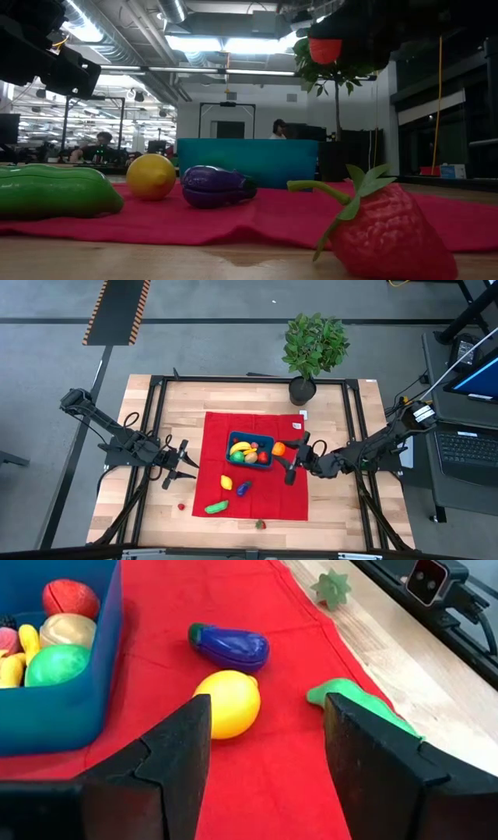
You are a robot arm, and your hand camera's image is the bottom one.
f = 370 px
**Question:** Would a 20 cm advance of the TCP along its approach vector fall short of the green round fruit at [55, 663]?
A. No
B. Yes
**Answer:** A

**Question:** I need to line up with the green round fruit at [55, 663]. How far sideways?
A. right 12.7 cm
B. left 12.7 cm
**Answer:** B

